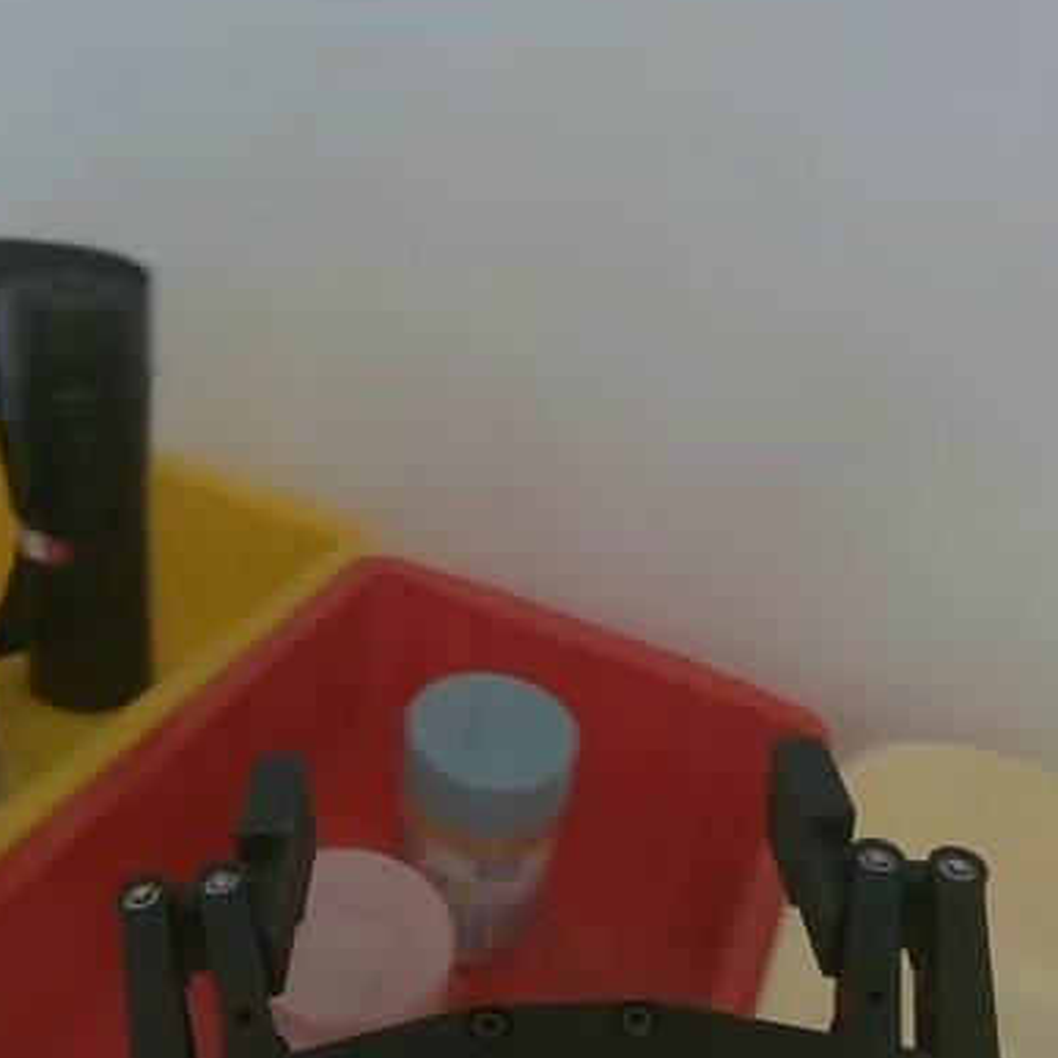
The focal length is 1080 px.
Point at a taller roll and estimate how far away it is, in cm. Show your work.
Pixel: (61, 306)
Edges: (9, 475), (147, 475)
Size in the image = 147 - 9 = 138 px
Real size ≈ 4.3 cm
Distance from the camera = focal length × real size / size in the image = 1080 × 4.3 / 138 = 33.7 cm
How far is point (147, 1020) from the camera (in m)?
0.130
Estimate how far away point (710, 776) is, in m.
0.366
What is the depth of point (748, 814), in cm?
36.6
